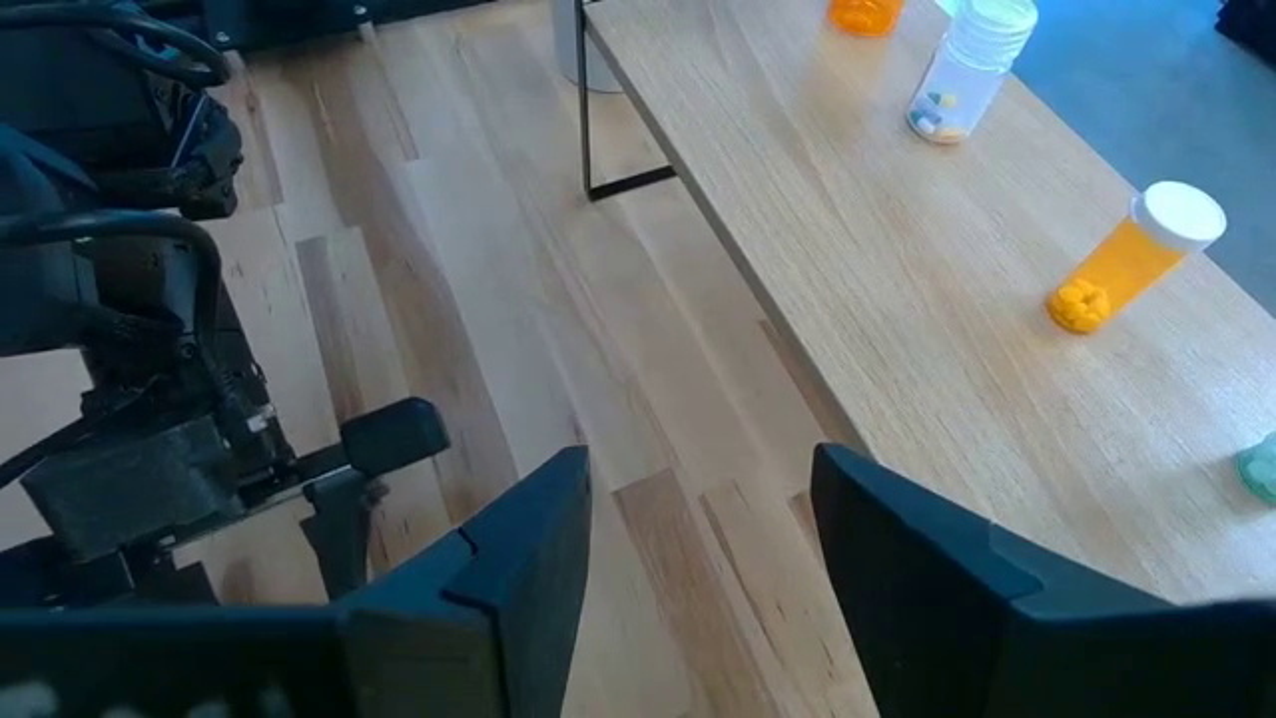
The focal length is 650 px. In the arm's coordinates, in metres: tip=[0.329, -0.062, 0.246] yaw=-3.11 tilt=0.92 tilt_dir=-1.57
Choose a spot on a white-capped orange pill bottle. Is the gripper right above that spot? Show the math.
White-capped orange pill bottle: at (1177, 220)
Going straight down, the gripper lands at: (649, 665)
Error right in the image ≈ 0.167 m
Error up in the image ≈ 0.110 m
Image right, in the arm's axes = (cos(yaw), sin(yaw)) = (cos(-3.11), sin(-3.11)) = (-1.000, -0.032)
Image up, in the arm's axes = (-sin(yaw), cos(yaw)) = (0.032, -1.000)
Move = error right · image right + error up · image up = 0.167 · (-1.000, -0.032) + 0.110 · (0.032, -1.000) = (-0.163, -0.115) m
Target = tip + move = (0.329, -0.062) + (-0.163, -0.115) = (0.166, -0.177) m
Distance to move = √((-0.163)² + (-0.115)²) = 0.199 m
Lined up (within 0.02 m)? 0.199 ≥ 0.02, so no
